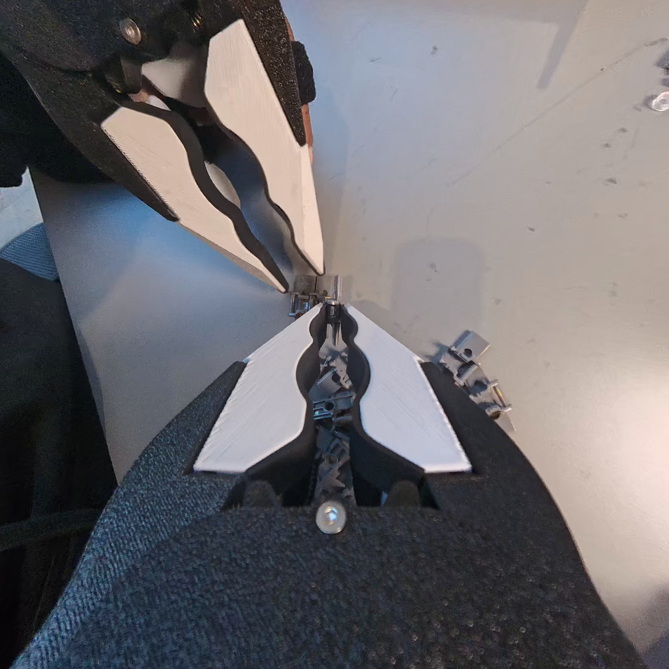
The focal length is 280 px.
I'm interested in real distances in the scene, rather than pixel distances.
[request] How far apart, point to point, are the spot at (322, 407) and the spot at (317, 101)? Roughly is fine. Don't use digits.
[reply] twenty centimetres
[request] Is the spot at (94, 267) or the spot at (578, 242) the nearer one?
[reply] the spot at (578, 242)
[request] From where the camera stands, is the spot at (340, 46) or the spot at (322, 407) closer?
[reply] the spot at (322, 407)
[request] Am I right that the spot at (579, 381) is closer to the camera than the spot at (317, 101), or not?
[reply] yes
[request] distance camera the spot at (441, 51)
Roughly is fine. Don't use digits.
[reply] seventeen centimetres
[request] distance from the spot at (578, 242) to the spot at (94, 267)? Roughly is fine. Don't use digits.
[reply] thirty-two centimetres
